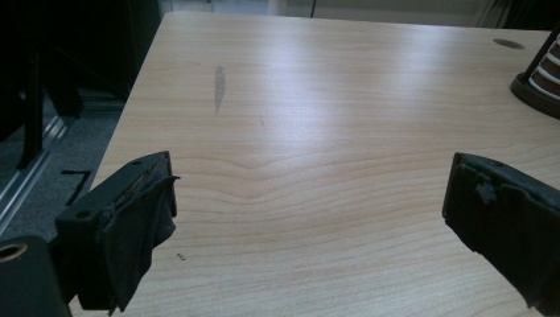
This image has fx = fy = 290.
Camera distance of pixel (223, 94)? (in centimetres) 25.7 centimetres.
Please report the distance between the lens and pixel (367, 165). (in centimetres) 20.0 centimetres.
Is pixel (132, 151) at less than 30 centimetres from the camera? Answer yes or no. Yes.
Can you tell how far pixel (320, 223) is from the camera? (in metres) 0.159 metres.
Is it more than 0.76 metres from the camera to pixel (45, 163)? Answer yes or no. Yes.
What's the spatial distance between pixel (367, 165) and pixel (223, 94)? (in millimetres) 140 millimetres.
